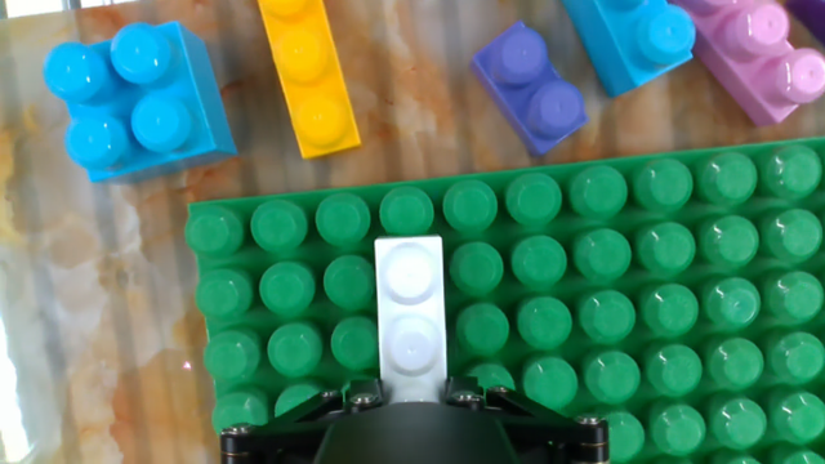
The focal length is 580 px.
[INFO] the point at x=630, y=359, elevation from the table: 36 mm
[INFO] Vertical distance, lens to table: 323 mm
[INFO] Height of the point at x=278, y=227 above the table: 39 mm
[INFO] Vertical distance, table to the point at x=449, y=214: 37 mm
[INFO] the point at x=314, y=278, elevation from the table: 32 mm
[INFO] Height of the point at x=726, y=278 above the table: 35 mm
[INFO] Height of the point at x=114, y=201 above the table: 0 mm
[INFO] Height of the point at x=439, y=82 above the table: 0 mm
